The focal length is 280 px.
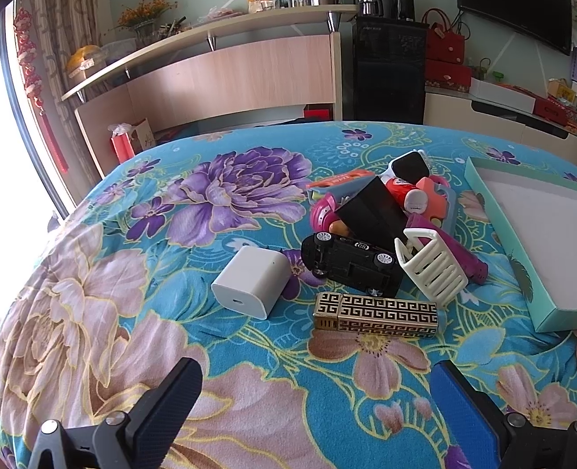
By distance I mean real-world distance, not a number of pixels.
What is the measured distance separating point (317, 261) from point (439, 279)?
0.086 metres

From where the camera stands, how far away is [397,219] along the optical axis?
0.629 ft

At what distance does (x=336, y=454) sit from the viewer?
10.4 centimetres

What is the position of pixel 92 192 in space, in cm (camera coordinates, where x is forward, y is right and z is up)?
(41.0, -36.2, 9.4)

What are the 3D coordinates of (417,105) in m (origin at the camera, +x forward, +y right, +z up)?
(1.115, 0.591, 0.646)

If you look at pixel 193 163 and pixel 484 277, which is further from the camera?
pixel 193 163

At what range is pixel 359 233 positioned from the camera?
0.629ft

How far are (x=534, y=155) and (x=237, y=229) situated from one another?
52.5 centimetres

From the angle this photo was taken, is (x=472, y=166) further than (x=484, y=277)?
Yes

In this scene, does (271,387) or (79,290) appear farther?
(79,290)

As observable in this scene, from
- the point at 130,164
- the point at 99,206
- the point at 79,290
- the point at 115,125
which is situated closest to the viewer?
the point at 79,290

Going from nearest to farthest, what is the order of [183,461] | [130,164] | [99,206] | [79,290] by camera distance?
[183,461], [79,290], [99,206], [130,164]

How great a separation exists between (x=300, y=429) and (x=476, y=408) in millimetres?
95

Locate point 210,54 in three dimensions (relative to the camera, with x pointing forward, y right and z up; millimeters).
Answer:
(1196, -431, 978)

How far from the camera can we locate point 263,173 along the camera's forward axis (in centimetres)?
33.8

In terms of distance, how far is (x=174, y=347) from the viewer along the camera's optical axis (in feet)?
0.542

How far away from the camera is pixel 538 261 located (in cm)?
17.6

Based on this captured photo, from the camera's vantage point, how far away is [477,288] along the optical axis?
0.171 metres

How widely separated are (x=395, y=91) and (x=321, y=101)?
40.7cm

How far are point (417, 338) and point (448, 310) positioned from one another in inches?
1.35

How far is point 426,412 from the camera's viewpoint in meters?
0.112

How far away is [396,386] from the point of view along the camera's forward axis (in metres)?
0.128

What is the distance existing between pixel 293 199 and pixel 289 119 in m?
1.453
